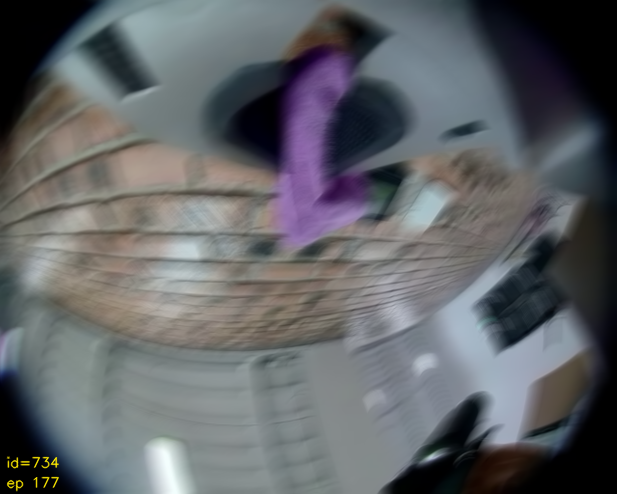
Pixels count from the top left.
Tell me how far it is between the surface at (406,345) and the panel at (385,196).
approximately 4.981 metres
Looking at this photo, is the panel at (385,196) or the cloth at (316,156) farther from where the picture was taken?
the panel
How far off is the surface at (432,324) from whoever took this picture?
approximately 3.057 metres
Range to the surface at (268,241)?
approximately 0.211 metres
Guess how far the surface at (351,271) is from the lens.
approximately 0.322 metres
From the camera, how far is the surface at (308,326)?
approximately 0.541 metres
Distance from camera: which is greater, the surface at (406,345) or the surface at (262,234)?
the surface at (406,345)
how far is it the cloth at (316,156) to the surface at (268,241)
approximately 0.148 metres
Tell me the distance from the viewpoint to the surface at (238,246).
approximately 0.204 metres
